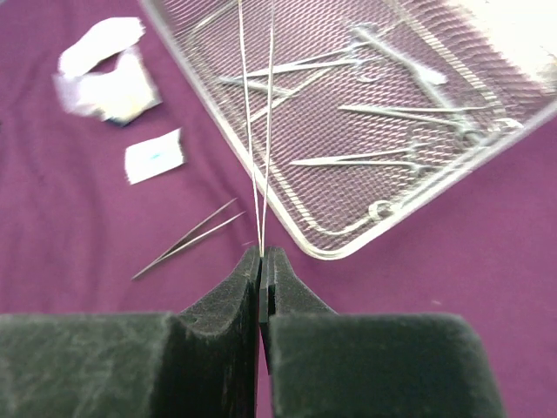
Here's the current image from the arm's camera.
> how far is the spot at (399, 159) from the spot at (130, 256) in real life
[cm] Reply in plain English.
Somewhere around 28.5 cm.
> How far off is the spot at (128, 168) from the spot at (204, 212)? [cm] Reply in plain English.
Best guess: 10.9 cm.
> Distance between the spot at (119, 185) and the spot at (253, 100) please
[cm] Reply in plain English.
Roughly 17.4 cm in a straight line.
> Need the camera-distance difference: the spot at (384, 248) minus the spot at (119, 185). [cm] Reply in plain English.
Just about -6.8 cm.
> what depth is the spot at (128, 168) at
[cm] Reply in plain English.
The spot at (128, 168) sits about 37.9 cm away.
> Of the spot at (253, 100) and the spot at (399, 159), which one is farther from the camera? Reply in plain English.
The spot at (253, 100), by depth.
